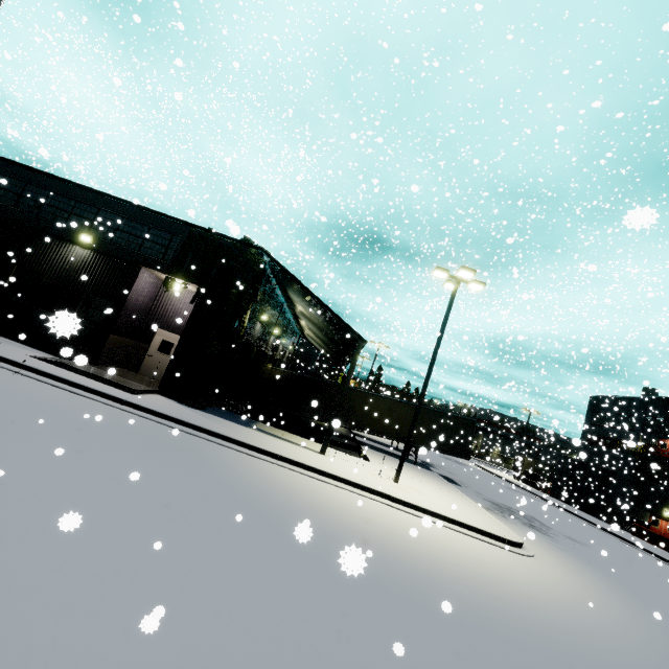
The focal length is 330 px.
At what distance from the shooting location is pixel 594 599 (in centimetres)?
955

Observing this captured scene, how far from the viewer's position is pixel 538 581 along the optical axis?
934 cm

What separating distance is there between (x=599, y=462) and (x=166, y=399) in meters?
52.9

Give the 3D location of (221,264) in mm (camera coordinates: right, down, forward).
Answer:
(-5364, -3288, 15820)

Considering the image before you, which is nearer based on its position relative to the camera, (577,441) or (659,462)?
(577,441)

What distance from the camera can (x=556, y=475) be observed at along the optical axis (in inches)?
1529

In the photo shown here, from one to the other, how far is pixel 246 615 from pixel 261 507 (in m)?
3.45

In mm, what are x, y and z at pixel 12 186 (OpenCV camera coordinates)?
(-15847, -7268, 16438)

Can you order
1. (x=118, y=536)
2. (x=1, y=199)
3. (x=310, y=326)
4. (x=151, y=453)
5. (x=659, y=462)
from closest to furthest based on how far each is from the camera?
(x=118, y=536), (x=151, y=453), (x=1, y=199), (x=310, y=326), (x=659, y=462)

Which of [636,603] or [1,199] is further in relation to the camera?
[1,199]

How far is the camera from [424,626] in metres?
5.30

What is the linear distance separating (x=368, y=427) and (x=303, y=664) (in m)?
19.4

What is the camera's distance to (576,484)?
36312mm

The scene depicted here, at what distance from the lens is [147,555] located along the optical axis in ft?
15.1

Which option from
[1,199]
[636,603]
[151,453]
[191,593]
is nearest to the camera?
[191,593]

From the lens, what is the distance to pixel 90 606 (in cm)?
350

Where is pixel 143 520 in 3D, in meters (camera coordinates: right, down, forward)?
(-3.09, 3.01, 5.42)

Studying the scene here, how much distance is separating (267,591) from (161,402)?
10.4 m

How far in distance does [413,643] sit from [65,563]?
471 centimetres

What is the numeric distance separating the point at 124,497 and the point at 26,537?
5.87 feet

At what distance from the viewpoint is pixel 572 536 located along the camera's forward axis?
18.6 meters

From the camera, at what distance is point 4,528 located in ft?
13.6

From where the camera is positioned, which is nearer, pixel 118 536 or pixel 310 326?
pixel 118 536
